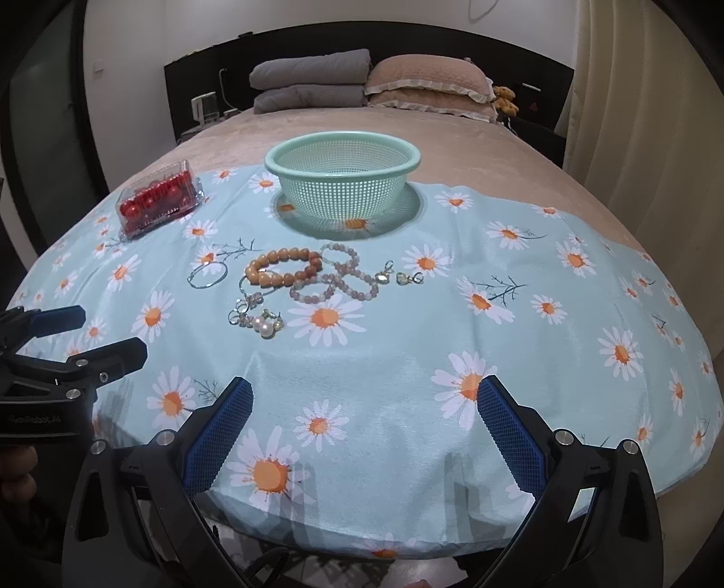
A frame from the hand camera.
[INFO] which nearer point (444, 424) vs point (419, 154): point (444, 424)
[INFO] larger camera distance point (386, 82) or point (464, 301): point (386, 82)
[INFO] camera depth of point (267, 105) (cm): 114.5
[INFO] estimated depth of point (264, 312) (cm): 23.5
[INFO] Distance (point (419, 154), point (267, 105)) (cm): 130.4
